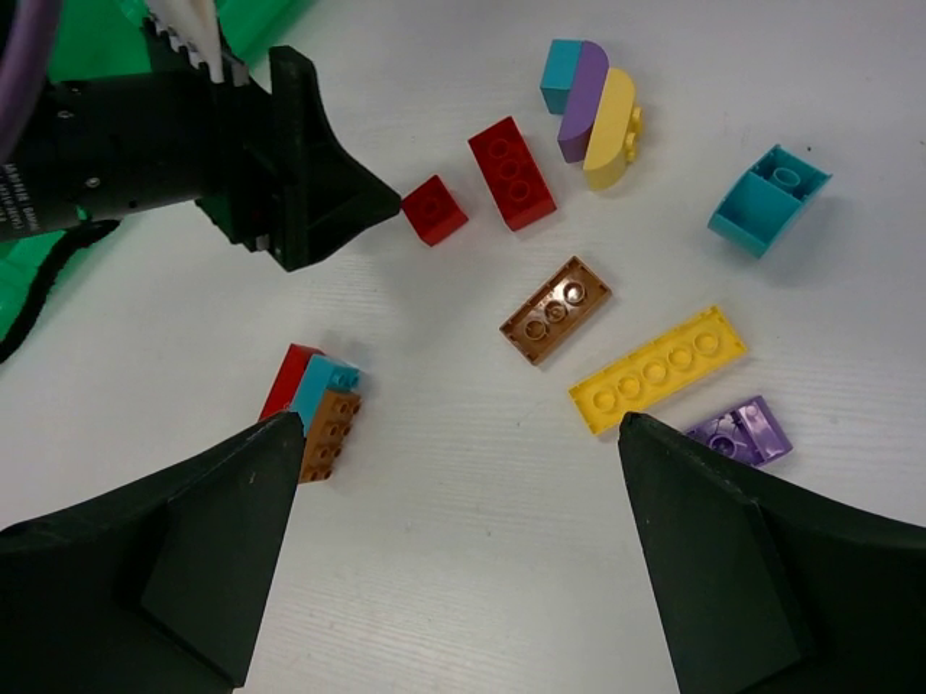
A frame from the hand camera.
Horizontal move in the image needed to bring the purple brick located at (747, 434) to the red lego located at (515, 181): left.
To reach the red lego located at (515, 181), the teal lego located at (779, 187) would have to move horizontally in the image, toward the left.
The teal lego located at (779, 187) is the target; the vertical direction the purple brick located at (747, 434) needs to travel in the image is up.
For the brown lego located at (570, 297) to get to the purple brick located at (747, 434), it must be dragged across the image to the right.
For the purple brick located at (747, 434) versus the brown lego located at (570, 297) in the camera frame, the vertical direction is down.
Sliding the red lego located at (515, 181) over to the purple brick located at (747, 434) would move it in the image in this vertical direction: down.
